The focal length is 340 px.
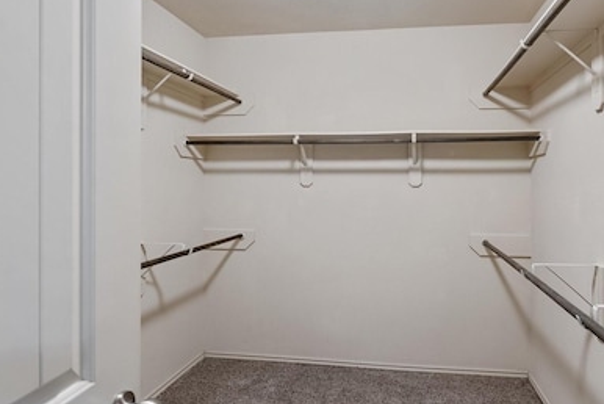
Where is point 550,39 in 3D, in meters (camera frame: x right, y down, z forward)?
(1.12, -0.72, 1.33)

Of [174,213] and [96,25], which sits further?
[174,213]

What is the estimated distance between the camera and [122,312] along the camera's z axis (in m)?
0.66

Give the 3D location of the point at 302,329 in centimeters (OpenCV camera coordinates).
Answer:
(5, 87, 243)

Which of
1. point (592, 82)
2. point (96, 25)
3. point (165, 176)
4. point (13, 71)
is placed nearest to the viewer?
point (13, 71)

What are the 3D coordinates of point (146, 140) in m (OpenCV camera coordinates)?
(-0.81, -0.35, 2.01)

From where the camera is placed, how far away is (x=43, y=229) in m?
0.52

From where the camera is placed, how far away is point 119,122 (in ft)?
2.09

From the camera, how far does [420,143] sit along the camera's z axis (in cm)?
214

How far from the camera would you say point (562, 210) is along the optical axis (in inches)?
61.1

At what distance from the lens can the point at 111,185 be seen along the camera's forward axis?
63 centimetres

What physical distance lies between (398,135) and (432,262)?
876 millimetres

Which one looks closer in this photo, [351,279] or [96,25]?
[96,25]

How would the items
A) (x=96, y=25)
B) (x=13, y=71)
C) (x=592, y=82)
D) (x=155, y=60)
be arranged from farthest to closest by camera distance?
(x=155, y=60) → (x=592, y=82) → (x=96, y=25) → (x=13, y=71)

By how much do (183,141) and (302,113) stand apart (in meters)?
0.79

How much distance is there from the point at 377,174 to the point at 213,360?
5.65ft

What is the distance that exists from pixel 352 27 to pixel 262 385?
2351 mm

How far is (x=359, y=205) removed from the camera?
2308 mm

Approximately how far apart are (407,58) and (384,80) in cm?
21

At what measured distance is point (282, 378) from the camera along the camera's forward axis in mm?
2262

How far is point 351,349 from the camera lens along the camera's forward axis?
91.9 inches

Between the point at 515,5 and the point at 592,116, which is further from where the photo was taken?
the point at 515,5

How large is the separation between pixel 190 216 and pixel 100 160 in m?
1.89
